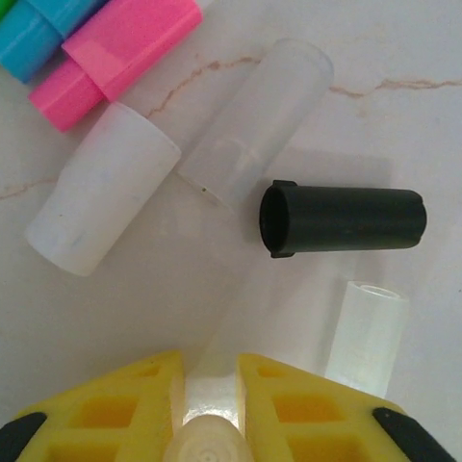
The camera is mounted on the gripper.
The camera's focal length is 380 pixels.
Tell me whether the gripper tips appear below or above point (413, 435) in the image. Above
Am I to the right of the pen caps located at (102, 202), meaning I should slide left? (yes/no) Yes
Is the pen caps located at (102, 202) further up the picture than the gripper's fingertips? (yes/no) Yes
